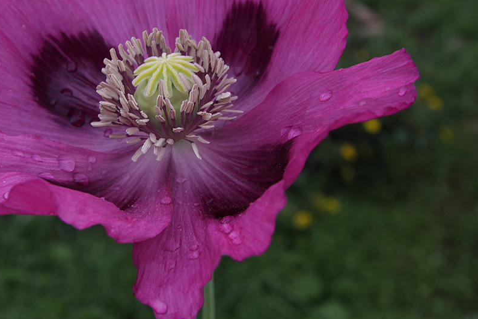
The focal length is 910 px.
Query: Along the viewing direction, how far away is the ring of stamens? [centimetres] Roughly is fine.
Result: Its depth is about 19 centimetres.
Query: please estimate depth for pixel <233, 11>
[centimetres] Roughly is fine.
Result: It's roughly 20 centimetres from the lens.
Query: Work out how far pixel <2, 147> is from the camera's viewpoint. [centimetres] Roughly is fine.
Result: About 18 centimetres.
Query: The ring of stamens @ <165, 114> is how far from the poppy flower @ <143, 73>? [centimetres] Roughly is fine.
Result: It comes to 1 centimetre.
